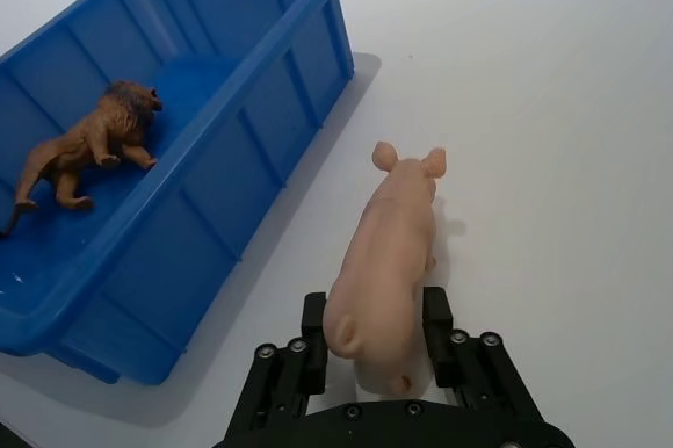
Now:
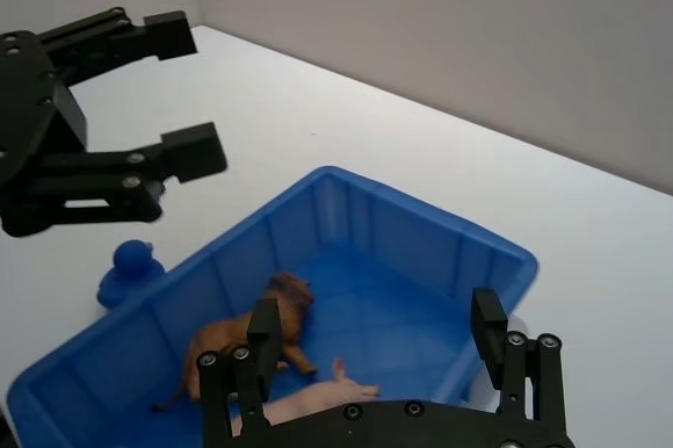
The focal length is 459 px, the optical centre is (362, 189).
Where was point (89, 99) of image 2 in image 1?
out of view
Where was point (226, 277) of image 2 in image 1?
[43, 98]
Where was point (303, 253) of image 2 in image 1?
[142, 72]
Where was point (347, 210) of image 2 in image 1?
[169, 10]
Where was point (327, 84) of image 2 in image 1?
out of view
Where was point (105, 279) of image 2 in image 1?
out of view
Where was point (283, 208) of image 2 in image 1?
[84, 14]
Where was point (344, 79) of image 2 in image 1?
out of view
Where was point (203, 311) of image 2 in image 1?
[29, 138]
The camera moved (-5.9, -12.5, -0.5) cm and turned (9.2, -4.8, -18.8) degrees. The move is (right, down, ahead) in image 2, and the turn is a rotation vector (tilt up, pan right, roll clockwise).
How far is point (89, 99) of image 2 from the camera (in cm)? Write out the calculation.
In image 1: out of view, so can't triangulate
Estimated depth ≈ 61.9 cm
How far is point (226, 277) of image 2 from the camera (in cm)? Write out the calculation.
In image 1: (43, 98)
Lens distortion: small
Without the rotation = (43, 98) rotated by (-9.2, 4.8, 18.8) degrees = (136, 91)
Disparity in y = 91 − 277 = -186 px
Pixels from centre = 91 − 189 = -98 px
Depth = (focal length × move down − pixels from centre × move ahead) ÷ disparity = (459 × (-12.5) − (-98) × (-0.5)) ÷ (-186) = (-5737.5 − 49) ÷ (-186) = -5786.5 ÷ (-186) = 31.1 cm
